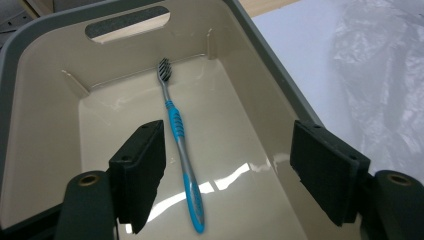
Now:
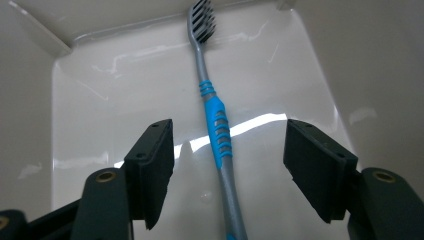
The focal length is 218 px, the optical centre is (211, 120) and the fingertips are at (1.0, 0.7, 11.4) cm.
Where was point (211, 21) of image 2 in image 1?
[169, 69]
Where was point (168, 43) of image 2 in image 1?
[146, 84]
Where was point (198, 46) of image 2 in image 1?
[163, 83]
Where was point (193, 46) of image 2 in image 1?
[160, 83]
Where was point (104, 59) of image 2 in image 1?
[108, 97]
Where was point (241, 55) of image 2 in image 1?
[189, 86]
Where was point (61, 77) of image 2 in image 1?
[83, 109]
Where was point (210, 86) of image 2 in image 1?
[171, 102]
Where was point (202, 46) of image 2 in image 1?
[166, 83]
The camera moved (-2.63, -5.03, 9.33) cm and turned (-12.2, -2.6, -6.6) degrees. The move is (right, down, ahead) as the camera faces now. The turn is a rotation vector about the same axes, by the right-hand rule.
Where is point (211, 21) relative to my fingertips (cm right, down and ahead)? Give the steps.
Same point in image 1: (169, 69)
Lens distortion: small
Corrected for the turn = (169, 69) rotated by (12.2, 2.6, 6.6) degrees = (186, 13)
Disparity in x = 186 − 211 = -25 px
Pixels from centre = 186 − 211 = -25 px
Depth = (focal length × move right − pixels from centre × move ahead) ÷ disparity = (218 × (-2.63) − (-25) × 9.33) ÷ (-25) = (-573.34 − (-233.25)) ÷ (-25) = -340.09 ÷ (-25) = 13.6 cm
Right of the camera = (x − centre x) × depth ÷ focal length = (211 − 211) × 13.6 ÷ 218 = 0.0 cm
Down from the camera = (y − centre y) × depth ÷ focal length = (21 − 120) × 13.6 ÷ 218 = -6.2 cm
Offset = (right, down, depth) − fingertips = (0.0, -6.2, 13.6) − (1.0, 0.7, 11.4) = (-1.0, -6.9, 2.2) cm
Between the fingers? no
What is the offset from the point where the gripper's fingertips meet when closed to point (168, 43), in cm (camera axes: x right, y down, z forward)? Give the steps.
Same point in image 1: (146, 84)
Lens distortion: small, but the point shifts too little to triangulate reliably
Estimated depth ≈ 14.6 cm
Right of the camera = (x − centre x) × depth ÷ focal length = (168 − 211) × 14.6 ÷ 218 = -2.9 cm
Down from the camera = (y − centre y) × depth ÷ focal length = (43 − 120) × 14.6 ÷ 218 = -5.2 cm
Offset = (right, down, depth) − fingertips = (-2.9, -5.2, 14.6) − (1.0, 0.7, 11.4) = (-3.9, -5.9, 3.2) cm
Between the fingers? no
